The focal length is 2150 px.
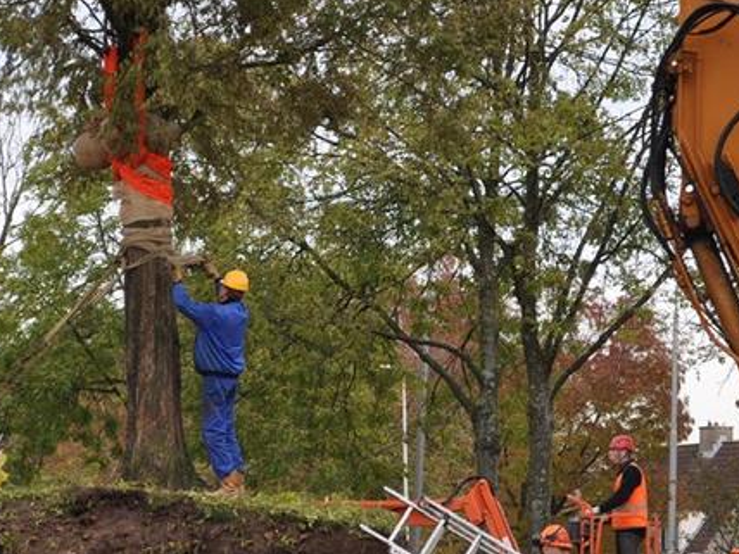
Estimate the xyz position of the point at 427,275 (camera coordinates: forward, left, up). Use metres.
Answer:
(30.11, -0.81, 0.03)

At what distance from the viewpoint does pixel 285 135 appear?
18710mm

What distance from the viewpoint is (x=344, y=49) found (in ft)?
58.6

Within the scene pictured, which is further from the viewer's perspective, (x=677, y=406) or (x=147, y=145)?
(x=677, y=406)

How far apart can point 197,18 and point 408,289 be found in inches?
554

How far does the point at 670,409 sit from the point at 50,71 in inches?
1388

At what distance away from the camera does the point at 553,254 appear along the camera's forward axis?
28.9 meters

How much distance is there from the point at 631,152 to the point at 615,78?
51.0 inches

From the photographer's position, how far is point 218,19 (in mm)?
16514

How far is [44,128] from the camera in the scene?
65.7 feet

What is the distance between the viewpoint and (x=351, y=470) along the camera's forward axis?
3394 centimetres

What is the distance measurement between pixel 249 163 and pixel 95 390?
16.2m

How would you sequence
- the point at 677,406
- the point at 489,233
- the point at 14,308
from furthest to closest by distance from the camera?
the point at 677,406 > the point at 14,308 > the point at 489,233

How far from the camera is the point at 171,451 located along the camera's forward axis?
53.1ft

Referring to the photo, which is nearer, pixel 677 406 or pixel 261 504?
pixel 261 504

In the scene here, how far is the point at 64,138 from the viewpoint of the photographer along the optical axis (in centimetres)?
1862

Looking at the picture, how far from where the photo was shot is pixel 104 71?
648 inches

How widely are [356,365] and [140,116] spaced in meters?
14.4

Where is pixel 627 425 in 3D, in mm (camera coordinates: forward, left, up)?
(50351, -6045, -3473)

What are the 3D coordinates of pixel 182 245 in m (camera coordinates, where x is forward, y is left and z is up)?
(25.35, 2.21, 0.37)

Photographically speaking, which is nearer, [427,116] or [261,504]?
[261,504]

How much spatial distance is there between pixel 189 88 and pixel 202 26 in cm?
99

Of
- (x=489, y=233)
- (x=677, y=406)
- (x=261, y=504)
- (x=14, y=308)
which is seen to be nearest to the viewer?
(x=261, y=504)
